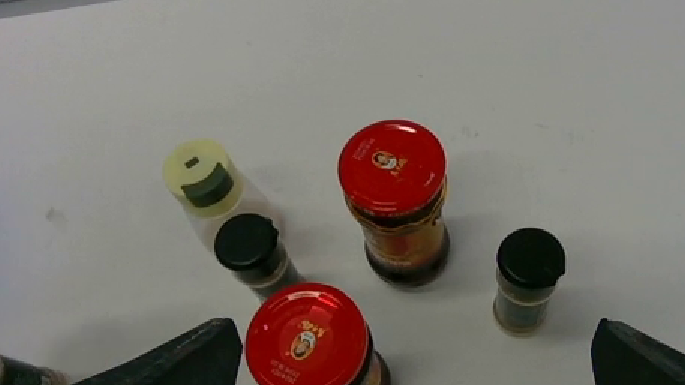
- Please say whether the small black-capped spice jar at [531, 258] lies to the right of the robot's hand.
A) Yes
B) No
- A) Yes
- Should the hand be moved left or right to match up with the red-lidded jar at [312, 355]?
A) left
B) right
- A) left
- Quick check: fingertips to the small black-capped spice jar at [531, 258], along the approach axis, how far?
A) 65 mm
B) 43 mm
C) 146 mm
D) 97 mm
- C) 146 mm
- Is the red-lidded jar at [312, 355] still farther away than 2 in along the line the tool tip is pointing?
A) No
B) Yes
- B) Yes
